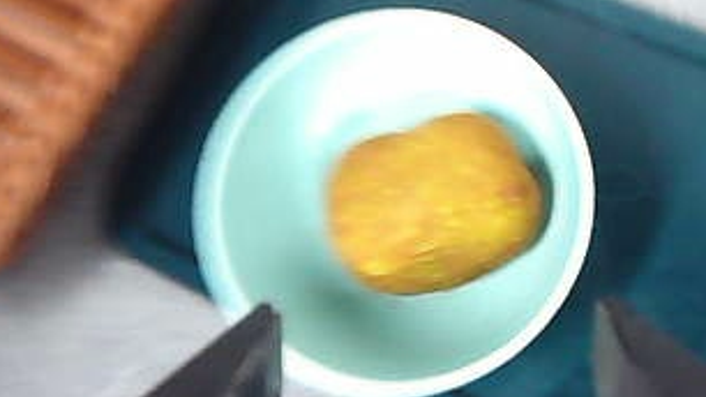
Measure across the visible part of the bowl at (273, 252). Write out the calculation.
True span ≈ 12.2 cm
Opposite edges: (259, 68), (532, 340)
Span in the image = √((532 − 259)² + (340 − 68)²) = 385 px
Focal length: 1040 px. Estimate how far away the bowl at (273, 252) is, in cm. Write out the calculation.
Distance = focal length × true span ÷ span in the image = 1040 × 12.2 ÷ 385 = 33.0 cm
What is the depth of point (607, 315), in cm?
11.9
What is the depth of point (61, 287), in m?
0.38
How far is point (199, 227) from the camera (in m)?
0.38
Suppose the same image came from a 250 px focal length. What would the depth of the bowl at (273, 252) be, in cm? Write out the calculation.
Distance = focal length × true span ÷ span in the image = 250 × 12.2 ÷ 385 = 7.9 cm
